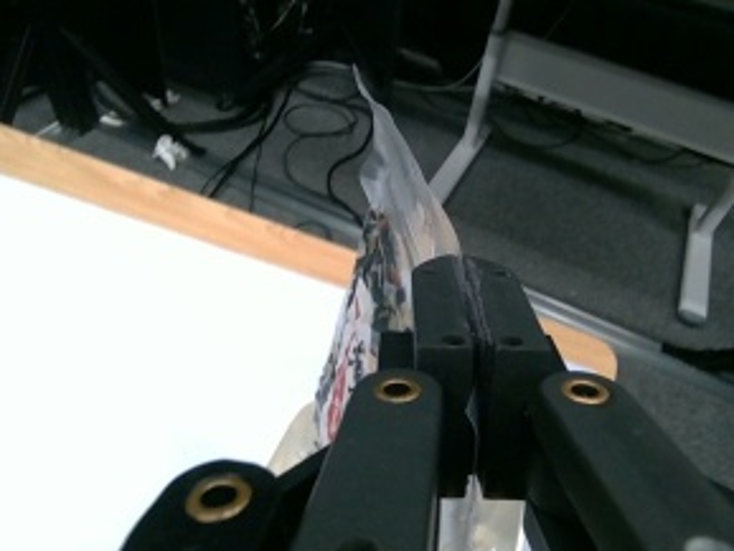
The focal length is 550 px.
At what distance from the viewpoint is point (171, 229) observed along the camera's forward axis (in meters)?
0.533

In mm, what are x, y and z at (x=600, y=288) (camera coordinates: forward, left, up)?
(1361, -594, -32)

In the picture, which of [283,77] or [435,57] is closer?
[283,77]

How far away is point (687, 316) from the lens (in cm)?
129.6

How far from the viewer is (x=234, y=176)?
1.526 metres

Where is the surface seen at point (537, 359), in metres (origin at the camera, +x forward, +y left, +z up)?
(0.077, -0.024, -0.012)

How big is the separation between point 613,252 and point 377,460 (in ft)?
5.073

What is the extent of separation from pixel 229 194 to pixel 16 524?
3.947 feet

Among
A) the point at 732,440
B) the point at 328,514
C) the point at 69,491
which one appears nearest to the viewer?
the point at 328,514

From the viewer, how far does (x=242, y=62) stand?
1626 mm

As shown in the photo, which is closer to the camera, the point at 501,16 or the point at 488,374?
the point at 488,374

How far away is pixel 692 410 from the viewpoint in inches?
45.11

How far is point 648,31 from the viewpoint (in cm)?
135.8

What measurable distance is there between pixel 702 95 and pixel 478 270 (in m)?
1.538

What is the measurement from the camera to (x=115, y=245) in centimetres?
49.3

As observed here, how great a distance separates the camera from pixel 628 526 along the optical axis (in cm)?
4.9

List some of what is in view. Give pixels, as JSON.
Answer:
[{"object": "bag", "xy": [387, 252]}]

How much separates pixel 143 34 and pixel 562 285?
128.1 cm
